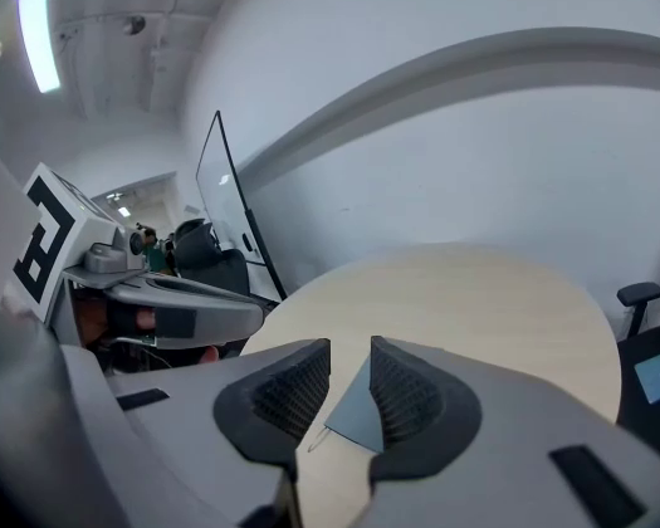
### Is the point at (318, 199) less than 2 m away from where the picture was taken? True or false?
true

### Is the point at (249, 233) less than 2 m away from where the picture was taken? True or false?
true

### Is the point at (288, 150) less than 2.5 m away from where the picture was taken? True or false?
true

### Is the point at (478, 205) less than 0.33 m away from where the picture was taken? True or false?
false

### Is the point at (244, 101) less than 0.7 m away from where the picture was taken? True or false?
false

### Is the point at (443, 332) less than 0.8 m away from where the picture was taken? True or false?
true

